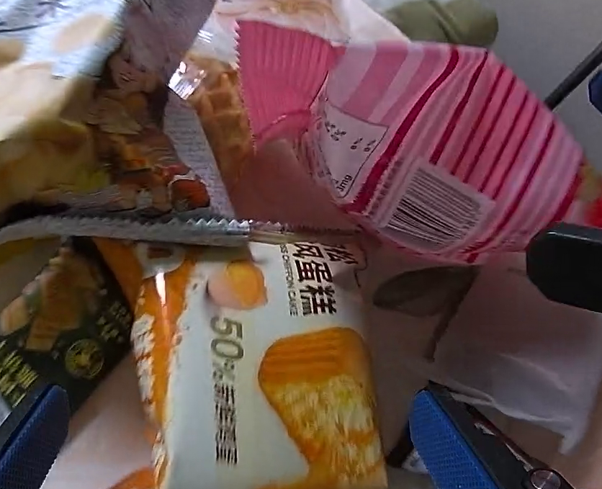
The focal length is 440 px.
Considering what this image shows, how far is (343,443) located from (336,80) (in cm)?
9.3

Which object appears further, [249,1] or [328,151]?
[249,1]

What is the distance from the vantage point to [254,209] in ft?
0.61

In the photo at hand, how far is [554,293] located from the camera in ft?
0.28

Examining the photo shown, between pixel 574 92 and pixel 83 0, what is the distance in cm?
70.0

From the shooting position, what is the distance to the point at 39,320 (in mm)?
142

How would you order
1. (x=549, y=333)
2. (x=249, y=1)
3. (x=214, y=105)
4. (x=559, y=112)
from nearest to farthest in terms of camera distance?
1. (x=549, y=333)
2. (x=214, y=105)
3. (x=249, y=1)
4. (x=559, y=112)

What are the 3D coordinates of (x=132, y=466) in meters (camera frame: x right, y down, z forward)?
(-0.058, 0.080, 0.137)

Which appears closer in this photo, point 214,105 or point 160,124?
point 160,124

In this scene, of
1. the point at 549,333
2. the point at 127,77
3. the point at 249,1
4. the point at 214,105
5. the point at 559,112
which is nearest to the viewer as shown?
the point at 127,77

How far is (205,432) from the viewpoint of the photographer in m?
0.10

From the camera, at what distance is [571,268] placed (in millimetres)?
81

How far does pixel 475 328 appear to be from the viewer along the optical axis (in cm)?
16.2

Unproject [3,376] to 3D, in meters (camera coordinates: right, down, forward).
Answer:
(-0.108, 0.048, 0.131)

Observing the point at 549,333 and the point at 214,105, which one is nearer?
the point at 549,333

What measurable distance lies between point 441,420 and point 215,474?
0.06 m

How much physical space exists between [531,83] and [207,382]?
734mm

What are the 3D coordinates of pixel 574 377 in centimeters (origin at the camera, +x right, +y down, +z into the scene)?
(9.7, 4.4, 12.9)

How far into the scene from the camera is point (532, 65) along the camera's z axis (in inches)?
24.22

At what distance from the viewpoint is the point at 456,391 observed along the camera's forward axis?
0.15 m

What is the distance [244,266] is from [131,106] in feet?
0.18

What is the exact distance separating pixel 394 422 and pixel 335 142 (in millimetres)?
112

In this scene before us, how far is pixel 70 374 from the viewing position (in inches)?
5.49
